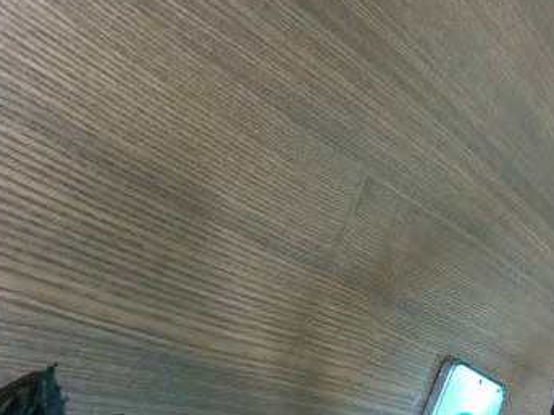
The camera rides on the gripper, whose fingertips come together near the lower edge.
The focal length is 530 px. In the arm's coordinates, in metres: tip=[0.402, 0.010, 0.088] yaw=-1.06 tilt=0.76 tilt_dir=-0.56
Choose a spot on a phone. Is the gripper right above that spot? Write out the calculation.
Phone: pixel (464, 406)
Where the gripper would land: (115, 290)
Error right in the picture: about 0.201 m
Error up in the picture: about -0.102 m
Picture right, in the arm's axes = (cos(yaw), sin(yaw)) = (cos(-1.06), sin(-1.06)) = (0.489, -0.872)
Picture up, in the arm's axes = (-sin(yaw), cos(yaw)) = (0.872, 0.489)
Move = error right * picture right + error up * picture up = 0.201 * (0.489, -0.872) + (-0.102) * (0.872, 0.489) = (0.009, -0.225) m
New position = tip + move = (0.402, 0.010) + (0.009, -0.225) = (0.411, -0.215) m
Distance to move = sqrt(0.009^2 + (-0.225)^2) = 0.225 m
Lined up (within 0.02 m)? 0.225 >= 0.02, so no
